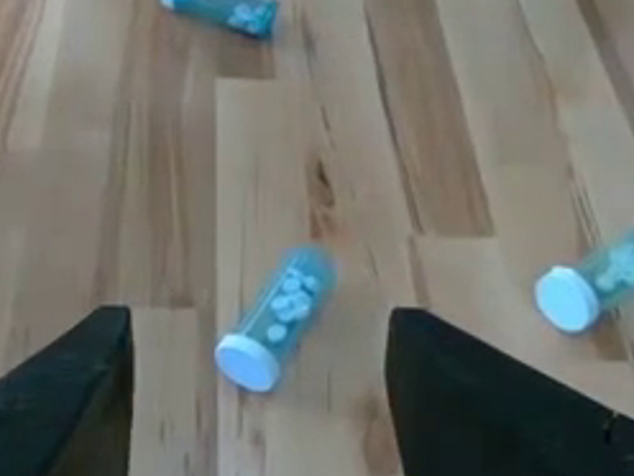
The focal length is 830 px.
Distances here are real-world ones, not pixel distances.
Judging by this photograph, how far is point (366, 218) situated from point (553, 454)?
1.079ft

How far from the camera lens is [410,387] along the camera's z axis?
0.100m

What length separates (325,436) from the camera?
1.092 ft

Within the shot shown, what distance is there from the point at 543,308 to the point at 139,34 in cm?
25.6

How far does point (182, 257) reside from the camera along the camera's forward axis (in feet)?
1.221

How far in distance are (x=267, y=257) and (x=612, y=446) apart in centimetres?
31.0

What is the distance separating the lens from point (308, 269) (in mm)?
356

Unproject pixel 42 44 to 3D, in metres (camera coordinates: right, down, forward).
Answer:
(-0.153, -0.107, 0.440)

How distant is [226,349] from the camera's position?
0.326 m

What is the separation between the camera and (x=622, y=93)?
48.1 centimetres

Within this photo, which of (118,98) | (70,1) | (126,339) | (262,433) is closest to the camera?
(126,339)

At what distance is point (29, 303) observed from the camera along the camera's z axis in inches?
13.59

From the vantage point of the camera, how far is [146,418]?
1.064 feet

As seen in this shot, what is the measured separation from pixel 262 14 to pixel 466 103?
4.77 inches

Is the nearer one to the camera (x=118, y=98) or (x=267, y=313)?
(x=267, y=313)

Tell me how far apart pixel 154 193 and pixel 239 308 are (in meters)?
0.074

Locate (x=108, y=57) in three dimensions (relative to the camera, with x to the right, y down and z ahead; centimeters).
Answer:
(-11.5, -9.9, 44.1)

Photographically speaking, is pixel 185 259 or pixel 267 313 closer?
pixel 267 313

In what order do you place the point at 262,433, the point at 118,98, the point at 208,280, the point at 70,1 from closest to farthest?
the point at 262,433 < the point at 208,280 < the point at 118,98 < the point at 70,1

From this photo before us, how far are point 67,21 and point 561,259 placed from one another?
0.953ft

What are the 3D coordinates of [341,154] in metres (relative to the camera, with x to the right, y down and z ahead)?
(0.011, -0.042, 0.423)

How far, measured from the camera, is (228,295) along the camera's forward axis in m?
0.364
